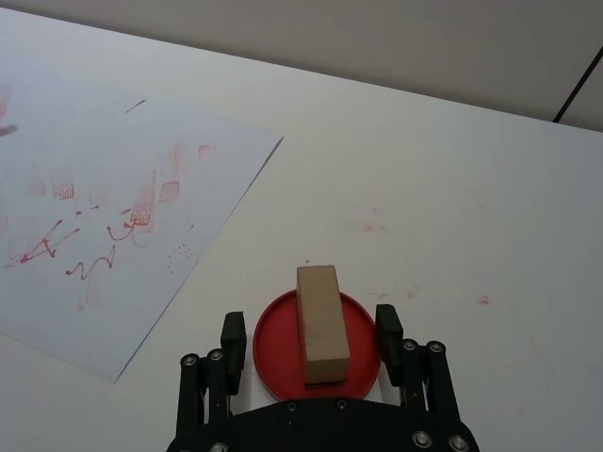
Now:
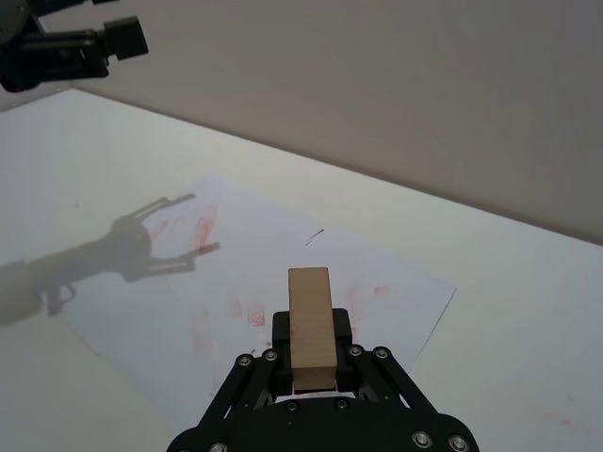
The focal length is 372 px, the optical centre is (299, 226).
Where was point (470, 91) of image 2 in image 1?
out of view
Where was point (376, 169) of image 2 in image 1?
[204, 37]
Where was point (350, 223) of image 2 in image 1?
[175, 91]
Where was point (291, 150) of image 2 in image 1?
[108, 25]
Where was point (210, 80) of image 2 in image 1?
out of view
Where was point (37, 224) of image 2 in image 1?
out of view
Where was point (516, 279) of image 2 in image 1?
[338, 123]
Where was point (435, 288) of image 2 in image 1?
[261, 139]
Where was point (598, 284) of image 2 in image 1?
[407, 119]
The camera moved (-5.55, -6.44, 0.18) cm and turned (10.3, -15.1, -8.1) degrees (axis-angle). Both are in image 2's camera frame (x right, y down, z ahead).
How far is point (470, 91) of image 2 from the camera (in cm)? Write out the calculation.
Match in image 1: out of view, so can't triangulate
Estimated depth ≈ 31.6 cm
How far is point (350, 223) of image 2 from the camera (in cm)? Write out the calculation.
Match in image 1: (175, 91)
Lens distortion: small
With the camera's turn undone = (175, 91) rotated by (-10.3, 15.1, 8.1) degrees = (294, 159)
Disparity in y = 159 − 223 = -64 px
Pixels from centre = 159 − 226 = -67 px
Depth = (focal length × move down − pixels from centre × move ahead) / disparity = (372 × (-6.44) − (-67) × 0.18) / (-64) = (-2395.68 − (-12.06)) / (-64) = -2383.62 / (-64) = 37.2 cm
